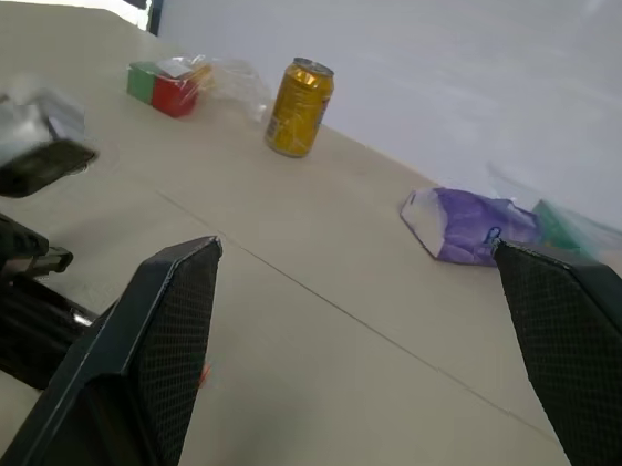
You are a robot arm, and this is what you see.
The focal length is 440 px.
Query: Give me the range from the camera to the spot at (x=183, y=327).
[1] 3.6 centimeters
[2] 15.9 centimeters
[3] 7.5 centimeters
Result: [3] 7.5 centimeters
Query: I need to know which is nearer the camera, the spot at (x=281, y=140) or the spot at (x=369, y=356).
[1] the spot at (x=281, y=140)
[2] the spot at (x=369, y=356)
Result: [2] the spot at (x=369, y=356)
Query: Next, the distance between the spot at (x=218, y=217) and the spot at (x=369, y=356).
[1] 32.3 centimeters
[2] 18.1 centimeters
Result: [2] 18.1 centimeters
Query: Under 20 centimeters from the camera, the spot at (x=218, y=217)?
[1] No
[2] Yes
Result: [1] No
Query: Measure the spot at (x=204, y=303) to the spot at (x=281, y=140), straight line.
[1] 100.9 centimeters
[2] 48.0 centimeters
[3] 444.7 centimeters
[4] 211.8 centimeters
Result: [2] 48.0 centimeters
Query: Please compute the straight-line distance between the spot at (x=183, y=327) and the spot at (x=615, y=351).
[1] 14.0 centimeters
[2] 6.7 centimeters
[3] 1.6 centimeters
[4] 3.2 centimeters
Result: [2] 6.7 centimeters
